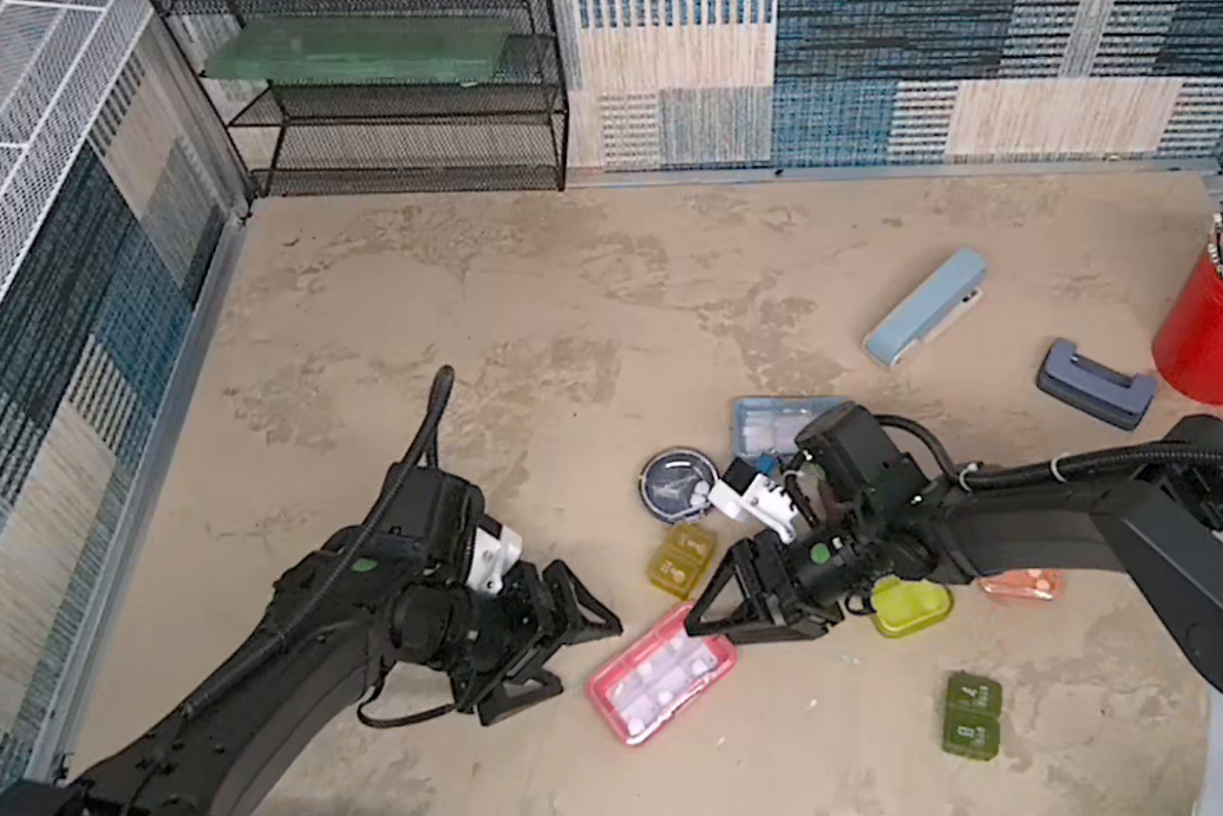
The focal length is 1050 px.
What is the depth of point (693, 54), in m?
1.147
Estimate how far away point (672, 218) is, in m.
1.201
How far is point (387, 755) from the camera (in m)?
0.836
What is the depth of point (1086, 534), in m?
0.548
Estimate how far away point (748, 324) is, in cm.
110.1
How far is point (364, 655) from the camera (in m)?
0.596
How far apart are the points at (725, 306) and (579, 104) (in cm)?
28.9
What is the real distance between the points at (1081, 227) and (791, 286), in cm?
34.4
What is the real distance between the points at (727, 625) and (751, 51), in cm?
61.8
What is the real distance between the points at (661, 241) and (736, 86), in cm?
19.4
